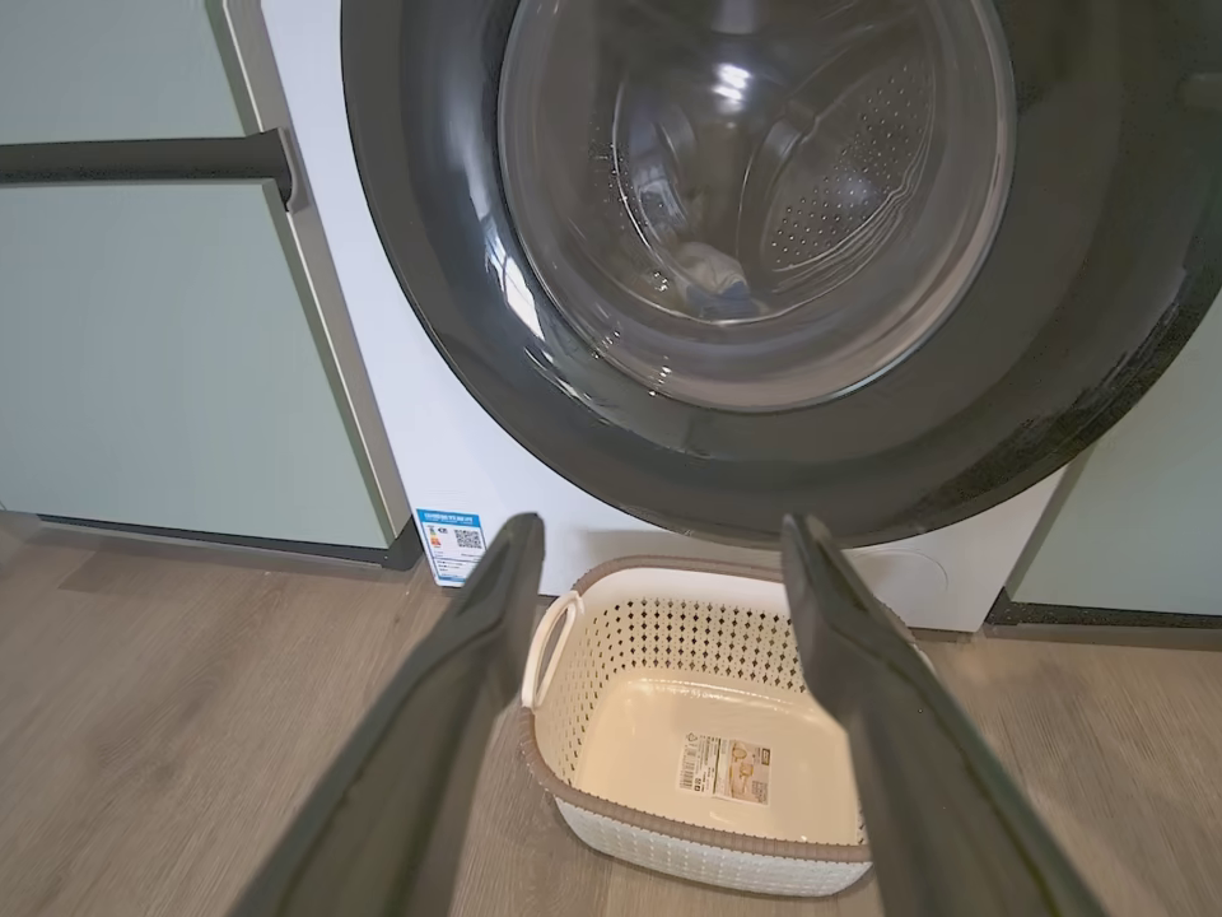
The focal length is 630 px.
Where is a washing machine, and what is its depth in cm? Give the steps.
Location: (786, 256)
Edges: (350, 315), (1200, 315)
Size in pixels = 1200 − 350 = 850 px
Physical size ≈ 57.8 cm
Distance = focal length × physical size / size in pixels = 630 × 57.8 / 850 = 42.8 cm
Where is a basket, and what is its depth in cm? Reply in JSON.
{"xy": [684, 743], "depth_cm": 57.8}
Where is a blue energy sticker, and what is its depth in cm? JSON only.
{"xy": [451, 530], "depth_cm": 63.6}
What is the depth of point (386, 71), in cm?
36.4
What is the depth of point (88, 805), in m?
0.536
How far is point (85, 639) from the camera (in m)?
0.678
